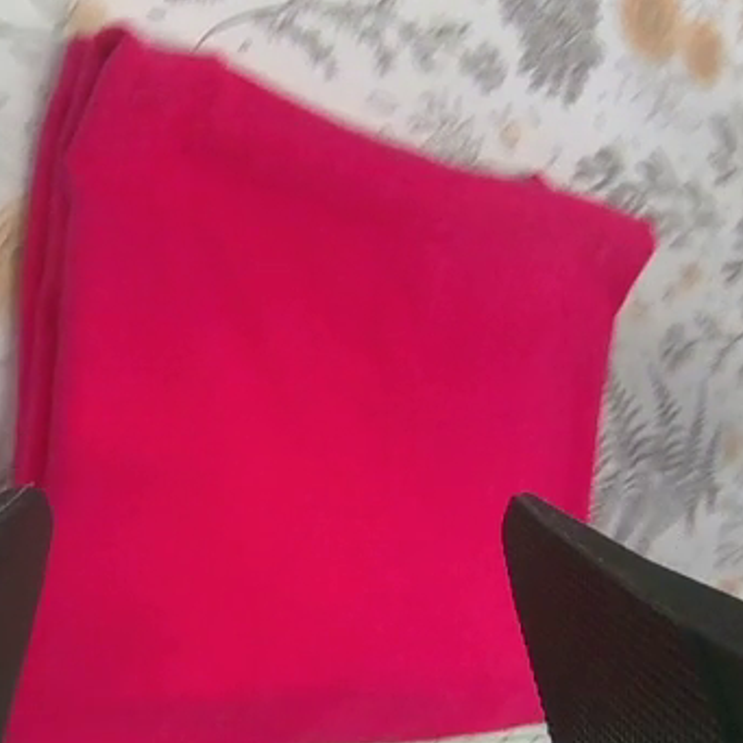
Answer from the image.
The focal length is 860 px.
the red t-shirt at 317,402 along-axis distance ahead of gripper: 3.7 in
